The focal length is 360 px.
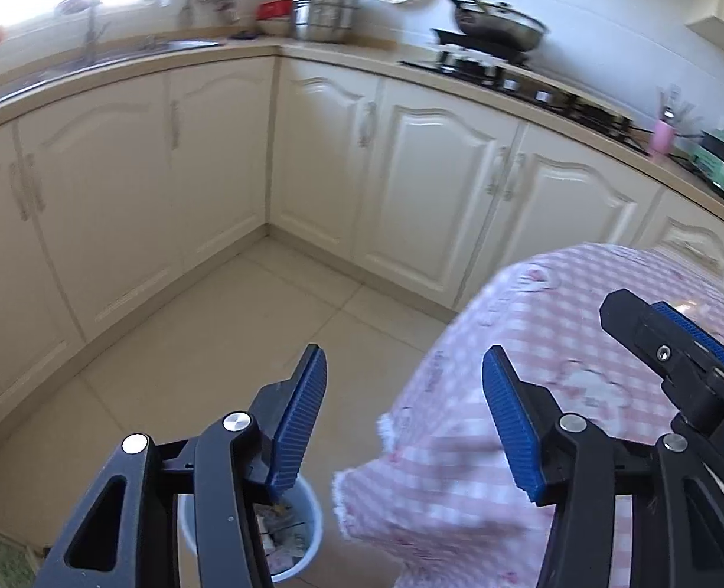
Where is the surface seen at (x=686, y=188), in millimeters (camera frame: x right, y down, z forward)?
(776, -238, 593)

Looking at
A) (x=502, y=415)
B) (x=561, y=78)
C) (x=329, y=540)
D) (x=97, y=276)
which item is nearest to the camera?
(x=502, y=415)

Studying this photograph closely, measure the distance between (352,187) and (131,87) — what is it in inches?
28.83

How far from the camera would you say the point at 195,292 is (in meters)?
1.168

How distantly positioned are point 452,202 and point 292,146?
0.578m

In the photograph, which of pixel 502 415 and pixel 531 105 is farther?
pixel 531 105

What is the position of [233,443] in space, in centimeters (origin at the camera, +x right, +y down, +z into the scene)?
(-3.0, 3.4, 7.5)

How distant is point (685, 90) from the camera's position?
76.3cm

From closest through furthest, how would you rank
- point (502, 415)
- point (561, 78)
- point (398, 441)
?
1. point (502, 415)
2. point (398, 441)
3. point (561, 78)

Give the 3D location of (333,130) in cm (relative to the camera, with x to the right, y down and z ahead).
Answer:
(-9.6, -49.7, 103.8)

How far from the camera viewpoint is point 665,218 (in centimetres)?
66.3

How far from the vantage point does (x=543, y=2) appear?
2.916ft

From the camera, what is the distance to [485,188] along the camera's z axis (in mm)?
898

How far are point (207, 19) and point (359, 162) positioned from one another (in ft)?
3.304

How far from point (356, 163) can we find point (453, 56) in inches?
19.05

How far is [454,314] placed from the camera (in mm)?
1189

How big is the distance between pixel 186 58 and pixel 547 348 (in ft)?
3.207

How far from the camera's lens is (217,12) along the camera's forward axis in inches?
44.68

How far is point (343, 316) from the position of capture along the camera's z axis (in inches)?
47.45

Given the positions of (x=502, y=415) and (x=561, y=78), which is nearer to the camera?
(x=502, y=415)

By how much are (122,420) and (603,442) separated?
1.054 meters

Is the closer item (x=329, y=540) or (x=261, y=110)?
(x=329, y=540)

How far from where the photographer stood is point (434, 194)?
3.242 ft
